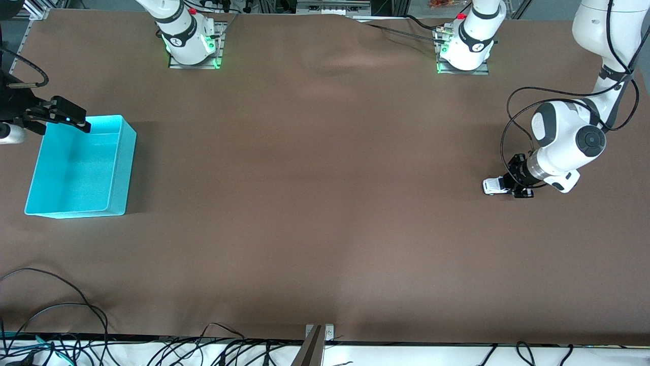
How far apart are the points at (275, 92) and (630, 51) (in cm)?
97.0
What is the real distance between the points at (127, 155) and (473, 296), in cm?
119.7
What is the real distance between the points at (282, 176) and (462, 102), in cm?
70.1
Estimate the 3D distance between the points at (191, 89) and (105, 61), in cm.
36.3
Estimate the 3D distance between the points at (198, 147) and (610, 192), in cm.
139.6
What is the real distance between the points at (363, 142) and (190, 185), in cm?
60.3
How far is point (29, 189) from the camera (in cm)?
100.1
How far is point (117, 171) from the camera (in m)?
1.049
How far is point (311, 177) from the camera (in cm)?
111.0
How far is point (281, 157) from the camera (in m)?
1.134
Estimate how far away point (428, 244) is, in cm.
104.1
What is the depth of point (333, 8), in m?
2.142
